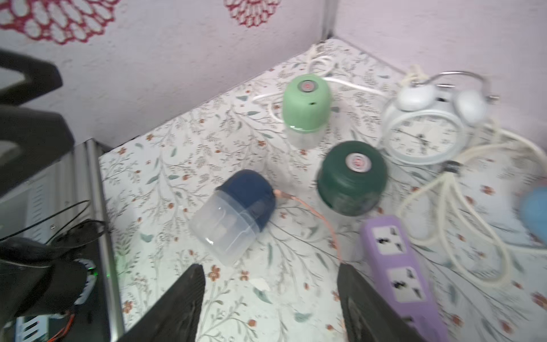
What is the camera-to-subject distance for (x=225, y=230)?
0.815ft

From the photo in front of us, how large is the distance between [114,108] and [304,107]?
0.452m

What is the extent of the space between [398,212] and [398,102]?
0.157 m

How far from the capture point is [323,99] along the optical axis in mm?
306

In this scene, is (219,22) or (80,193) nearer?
(80,193)

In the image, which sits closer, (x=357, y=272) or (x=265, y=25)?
(x=357, y=272)

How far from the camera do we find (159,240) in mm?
323

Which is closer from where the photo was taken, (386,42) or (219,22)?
(219,22)

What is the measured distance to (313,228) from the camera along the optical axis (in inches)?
12.15

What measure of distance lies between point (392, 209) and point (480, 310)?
0.142 metres

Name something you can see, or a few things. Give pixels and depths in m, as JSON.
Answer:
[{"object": "navy grinder", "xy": [245, 201], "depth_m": 0.255}]

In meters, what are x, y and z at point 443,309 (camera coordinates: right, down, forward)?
(0.220, 0.169, 0.243)

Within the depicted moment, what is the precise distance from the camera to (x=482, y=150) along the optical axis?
0.317 meters

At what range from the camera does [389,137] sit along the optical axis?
0.327m

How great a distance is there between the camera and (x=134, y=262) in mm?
309

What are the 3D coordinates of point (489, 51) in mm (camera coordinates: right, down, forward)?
(415, -205, 362)

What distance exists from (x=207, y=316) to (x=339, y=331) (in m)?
0.176

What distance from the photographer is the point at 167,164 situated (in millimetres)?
403
